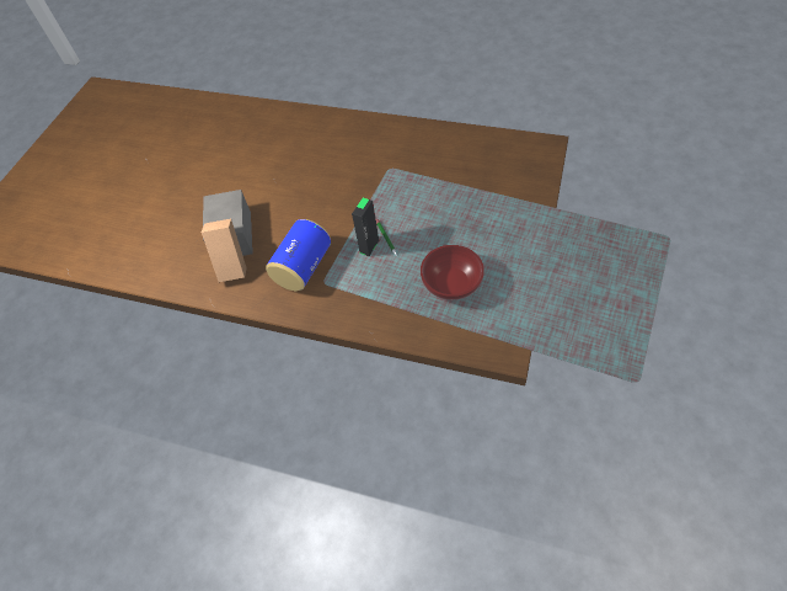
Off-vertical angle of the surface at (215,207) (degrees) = 90
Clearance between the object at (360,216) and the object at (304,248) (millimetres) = 49
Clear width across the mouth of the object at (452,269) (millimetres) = 100
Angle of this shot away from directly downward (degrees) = 34
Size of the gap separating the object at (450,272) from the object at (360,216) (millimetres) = 105
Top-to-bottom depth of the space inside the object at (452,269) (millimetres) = 33
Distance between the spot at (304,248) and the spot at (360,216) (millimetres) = 114
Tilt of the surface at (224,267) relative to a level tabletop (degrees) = 64
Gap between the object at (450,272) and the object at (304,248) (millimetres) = 172
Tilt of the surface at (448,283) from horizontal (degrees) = 0
